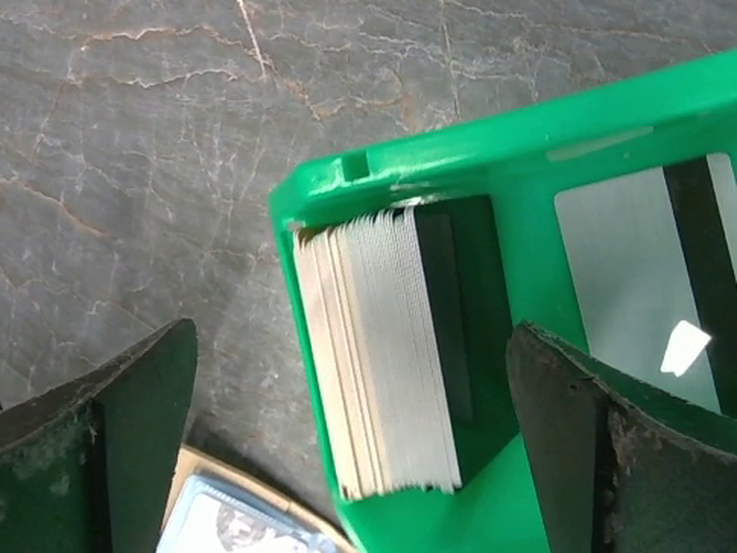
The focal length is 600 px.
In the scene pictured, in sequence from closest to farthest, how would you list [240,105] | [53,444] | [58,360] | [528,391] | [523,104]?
[53,444], [528,391], [523,104], [240,105], [58,360]

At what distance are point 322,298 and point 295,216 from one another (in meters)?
0.03

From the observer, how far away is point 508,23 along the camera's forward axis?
0.20 metres

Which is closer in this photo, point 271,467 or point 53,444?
point 53,444

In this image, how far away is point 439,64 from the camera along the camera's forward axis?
21.6cm

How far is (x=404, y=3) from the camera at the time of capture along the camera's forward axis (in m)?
0.22

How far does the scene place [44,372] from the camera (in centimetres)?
31.9

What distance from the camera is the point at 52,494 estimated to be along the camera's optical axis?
80 mm

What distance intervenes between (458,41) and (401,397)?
0.13 metres

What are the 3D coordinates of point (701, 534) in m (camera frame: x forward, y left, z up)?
(0.068, -0.038, -0.029)

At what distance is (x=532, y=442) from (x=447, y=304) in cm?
5.6

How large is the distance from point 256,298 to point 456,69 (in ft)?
0.41

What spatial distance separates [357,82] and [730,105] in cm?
14.7

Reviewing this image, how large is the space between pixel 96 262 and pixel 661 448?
0.28 metres

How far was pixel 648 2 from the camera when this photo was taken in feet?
0.62

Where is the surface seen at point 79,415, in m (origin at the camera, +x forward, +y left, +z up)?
(0.089, 0.043, -0.021)

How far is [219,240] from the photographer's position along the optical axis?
0.26m

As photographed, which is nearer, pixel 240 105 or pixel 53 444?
pixel 53 444

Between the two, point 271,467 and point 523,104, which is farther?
point 271,467

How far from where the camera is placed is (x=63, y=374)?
314 mm

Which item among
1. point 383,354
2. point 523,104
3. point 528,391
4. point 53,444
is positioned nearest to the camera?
point 53,444

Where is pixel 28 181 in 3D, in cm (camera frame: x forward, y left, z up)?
(30.3, 17.7, 4.9)

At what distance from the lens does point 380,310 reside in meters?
0.18
